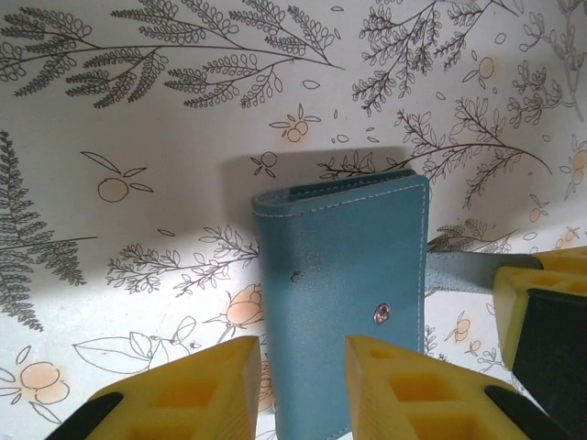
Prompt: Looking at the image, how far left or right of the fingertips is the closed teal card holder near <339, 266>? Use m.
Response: right 0.013 m

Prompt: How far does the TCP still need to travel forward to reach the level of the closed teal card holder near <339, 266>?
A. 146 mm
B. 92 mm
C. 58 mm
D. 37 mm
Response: D. 37 mm

